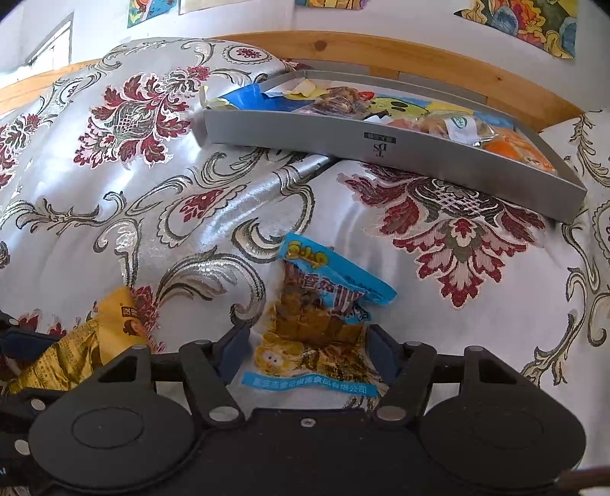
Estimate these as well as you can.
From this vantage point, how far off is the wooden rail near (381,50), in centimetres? Around 33.2 centimetres.
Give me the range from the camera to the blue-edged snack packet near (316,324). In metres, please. Estimated at 0.147 metres.
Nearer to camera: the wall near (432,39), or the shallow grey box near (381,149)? The shallow grey box is closest.
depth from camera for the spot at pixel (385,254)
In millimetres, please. The spot at pixel (385,254) sits about 164 millimetres away.
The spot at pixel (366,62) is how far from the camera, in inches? I'd estimate 13.8 inches.
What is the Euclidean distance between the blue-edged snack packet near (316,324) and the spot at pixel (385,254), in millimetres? Close to 58 millimetres.
